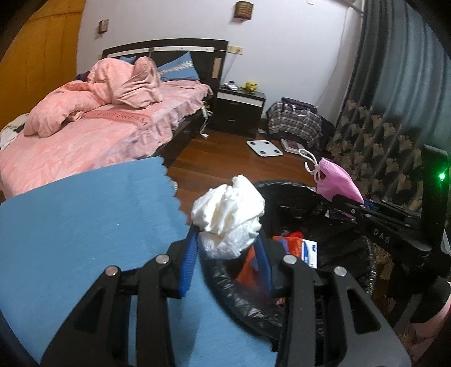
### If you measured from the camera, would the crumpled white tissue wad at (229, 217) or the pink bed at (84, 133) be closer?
The crumpled white tissue wad.

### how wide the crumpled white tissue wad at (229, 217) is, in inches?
~1.9 in.

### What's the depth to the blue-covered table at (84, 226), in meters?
~0.230 m.

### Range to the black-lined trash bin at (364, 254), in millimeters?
~255 mm.

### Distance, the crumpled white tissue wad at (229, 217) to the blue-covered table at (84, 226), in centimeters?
~29.7 cm.

